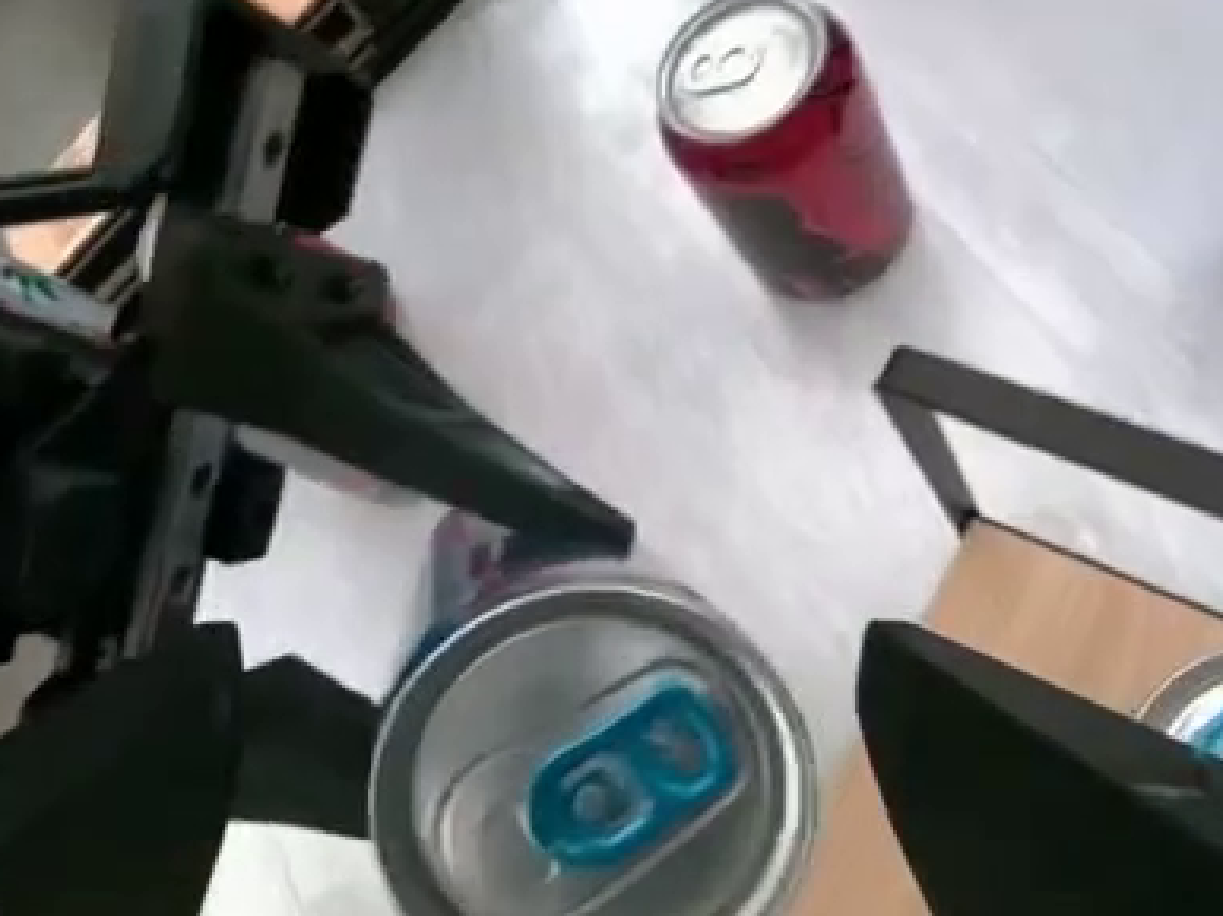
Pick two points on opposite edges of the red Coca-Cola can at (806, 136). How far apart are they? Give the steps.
Actual span ~ 6.0 cm
Endpoints: (693, 180), (877, 109)
Span in the image = sqrt((877 - 693)**2 + (180 - 109)**2) = 197 px
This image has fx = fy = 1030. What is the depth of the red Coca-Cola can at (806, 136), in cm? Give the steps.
Distance from the camera = focal length * actual span / span in the image = 1030 * 6.0 / 197 = 31.4 cm
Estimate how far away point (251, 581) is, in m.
0.55
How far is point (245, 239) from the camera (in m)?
0.16
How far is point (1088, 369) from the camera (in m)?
0.36
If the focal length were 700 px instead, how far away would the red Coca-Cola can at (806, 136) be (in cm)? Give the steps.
Distance from the camera = focal length * actual span / span in the image = 700 * 6.0 / 197 = 21.3 cm
